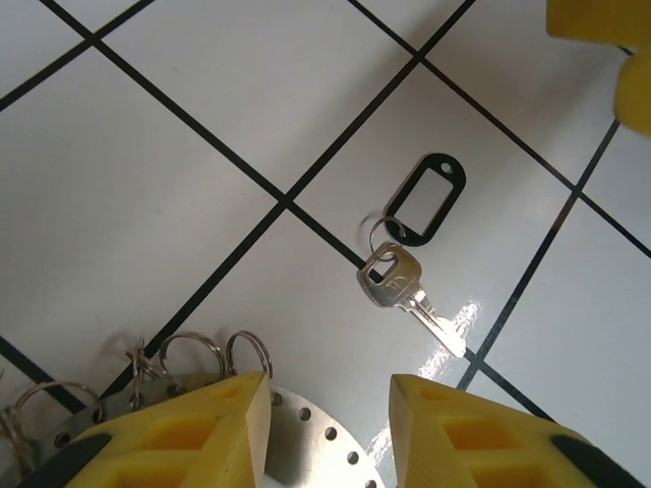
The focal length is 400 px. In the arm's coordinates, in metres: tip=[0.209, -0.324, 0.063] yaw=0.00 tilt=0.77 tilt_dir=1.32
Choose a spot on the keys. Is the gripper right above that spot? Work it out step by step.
Keys: at (402, 290)
Where the gripper would land: (292, 381)
Gap right in the image ≈ 0.042 m
Gap up in the image ≈ 0.034 m
Image right, in the arm's axes = (cos(yaw), sin(yaw)) = (cos(0.00), sin(0.00)) = (1.000, 0.000)
Image up, in the arm's axes = (-sin(yaw), cos(yaw)) = (0.000, 1.000)
Move = gap right × image right + gap up × image up = 0.042 × (1.000, 0.000) + 0.034 × (0.000, 1.000) = (0.042, 0.034) m
New position = tip + move = (0.209, -0.324) + (0.042, 0.034) = (0.251, -0.290) m
Distance to move = √(0.042² + 0.034²) = 0.054 m
Lined up (within 0.02 m)? 0.054 ≥ 0.02, so no
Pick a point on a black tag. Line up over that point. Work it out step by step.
Black tag: at (427, 198)
Where the gripper would land: (292, 381)
Gap right in the image ≈ 0.055 m
Gap up in the image ≈ 0.074 m
Image right, in the arm's axes = (cos(yaw), sin(yaw)) = (cos(0.00), sin(0.00)) = (1.000, 0.000)
Image up, in the arm's axes = (-sin(yaw), cos(yaw)) = (0.000, 1.000)
Move = gap right × image right + gap up × image up = 0.055 × (1.000, 0.000) + 0.074 × (0.000, 1.000) = (0.055, 0.074) m
New position = tip + move = (0.209, -0.324) + (0.055, 0.074) = (0.264, -0.250) m
Distance to move = √(0.055² + 0.074²) = 0.092 m
Lined up before the move (within 0.02 m)? 0.092 ≥ 0.02, so no
